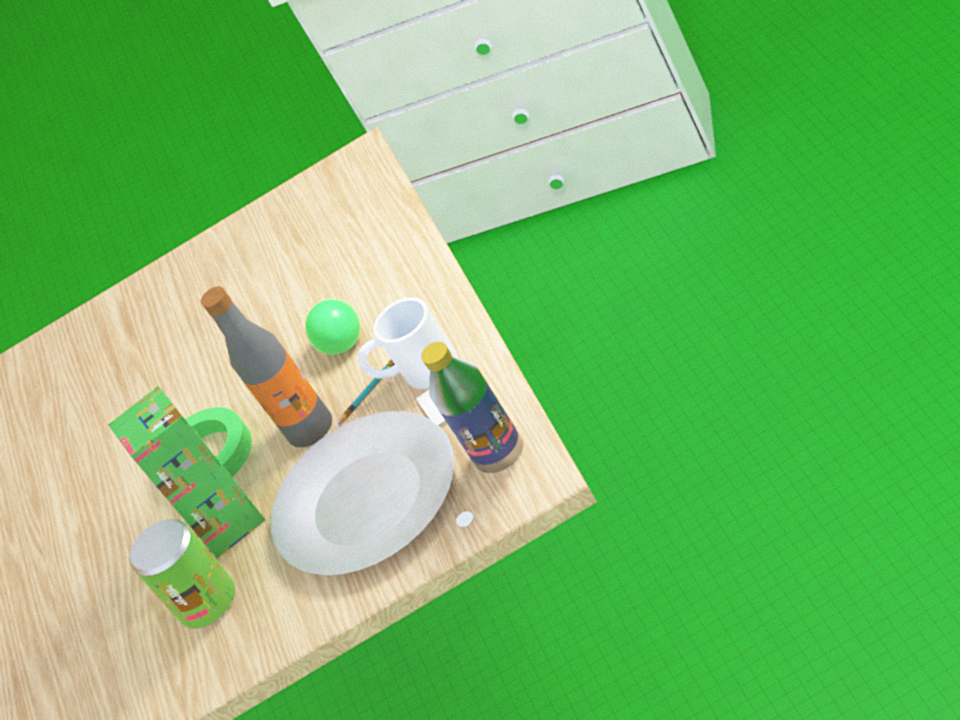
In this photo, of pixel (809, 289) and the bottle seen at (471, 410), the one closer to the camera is the bottle seen at (471, 410).
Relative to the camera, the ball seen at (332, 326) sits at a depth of 7.7ft.
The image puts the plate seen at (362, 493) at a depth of 7.3ft.
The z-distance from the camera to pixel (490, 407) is 6.9ft.
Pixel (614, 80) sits 11.0ft from the camera.
